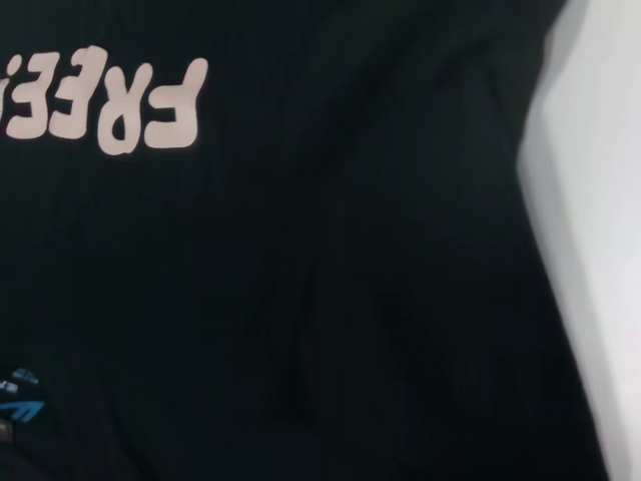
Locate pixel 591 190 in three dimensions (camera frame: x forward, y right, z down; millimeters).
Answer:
(208, 90, -17)

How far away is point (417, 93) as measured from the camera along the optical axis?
239mm

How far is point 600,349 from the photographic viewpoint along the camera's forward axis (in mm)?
196

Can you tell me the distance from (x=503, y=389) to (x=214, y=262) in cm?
13.5

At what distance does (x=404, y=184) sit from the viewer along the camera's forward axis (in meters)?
0.236

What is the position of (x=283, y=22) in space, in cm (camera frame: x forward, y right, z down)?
(28.2, -2.0, -10.1)

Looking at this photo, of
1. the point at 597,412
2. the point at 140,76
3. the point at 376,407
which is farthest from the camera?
the point at 140,76

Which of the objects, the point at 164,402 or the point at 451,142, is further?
the point at 164,402

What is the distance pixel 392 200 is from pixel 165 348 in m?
0.124

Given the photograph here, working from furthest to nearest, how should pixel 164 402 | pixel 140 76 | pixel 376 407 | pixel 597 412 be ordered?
pixel 140 76, pixel 164 402, pixel 376 407, pixel 597 412

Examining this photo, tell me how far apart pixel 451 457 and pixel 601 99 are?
13.4cm

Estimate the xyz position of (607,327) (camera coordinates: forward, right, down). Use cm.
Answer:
(19.6, 9.0, 2.7)

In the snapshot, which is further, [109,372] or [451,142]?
[109,372]

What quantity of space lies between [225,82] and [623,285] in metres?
0.194

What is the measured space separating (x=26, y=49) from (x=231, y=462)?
0.285 meters

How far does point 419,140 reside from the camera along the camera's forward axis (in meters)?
0.236

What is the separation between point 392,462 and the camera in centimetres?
21.7

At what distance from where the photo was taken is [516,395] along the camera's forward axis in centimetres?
20.2

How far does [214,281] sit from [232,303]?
0.58 inches

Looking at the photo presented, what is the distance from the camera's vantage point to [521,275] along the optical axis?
8.21 inches

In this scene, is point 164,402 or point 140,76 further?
point 140,76

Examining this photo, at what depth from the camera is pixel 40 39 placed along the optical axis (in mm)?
372

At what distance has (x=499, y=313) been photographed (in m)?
0.210
